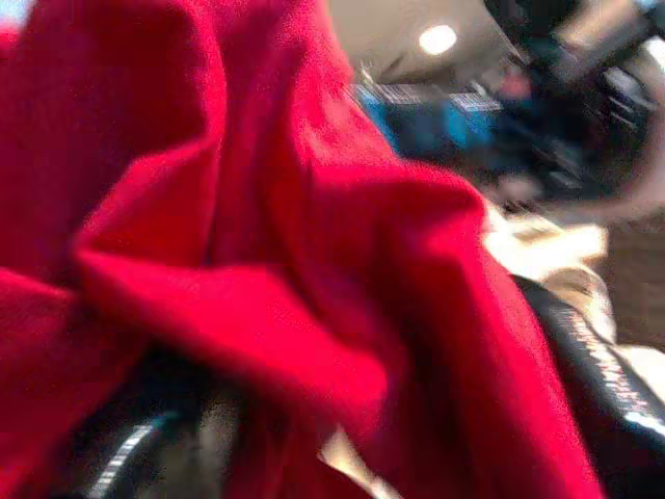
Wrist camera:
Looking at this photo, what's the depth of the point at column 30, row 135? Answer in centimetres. 6.6
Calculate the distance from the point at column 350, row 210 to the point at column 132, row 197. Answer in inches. 1.2
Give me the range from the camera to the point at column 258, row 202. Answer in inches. 2.8
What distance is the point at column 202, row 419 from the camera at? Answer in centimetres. 6.7
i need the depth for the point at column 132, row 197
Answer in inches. 2.4
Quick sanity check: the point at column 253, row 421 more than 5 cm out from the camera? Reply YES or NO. YES
